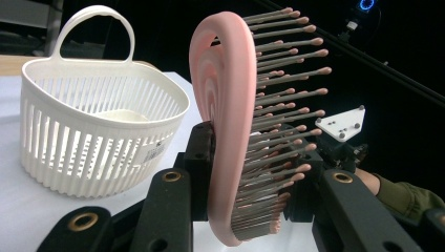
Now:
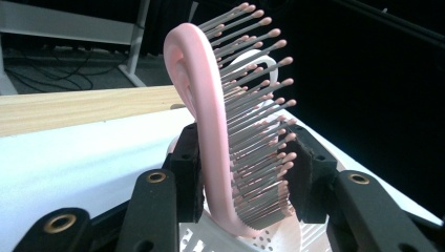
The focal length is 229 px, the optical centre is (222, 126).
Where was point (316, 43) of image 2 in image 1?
hidden
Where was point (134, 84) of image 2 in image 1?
hidden
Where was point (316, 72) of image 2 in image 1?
hidden
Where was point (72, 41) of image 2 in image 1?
out of view
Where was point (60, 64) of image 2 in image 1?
out of view
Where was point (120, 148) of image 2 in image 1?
[9, 97]
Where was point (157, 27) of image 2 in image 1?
hidden
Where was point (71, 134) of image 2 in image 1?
out of view
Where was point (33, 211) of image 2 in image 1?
out of view
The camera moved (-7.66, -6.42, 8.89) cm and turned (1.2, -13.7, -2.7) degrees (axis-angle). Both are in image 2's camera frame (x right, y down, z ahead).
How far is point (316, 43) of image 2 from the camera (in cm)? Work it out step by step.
Match in image 1: hidden, so can't triangulate
Depth ≈ 120.4 cm
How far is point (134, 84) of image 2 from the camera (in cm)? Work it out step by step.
Match in image 1: hidden, so can't triangulate
Depth ≈ 166.8 cm
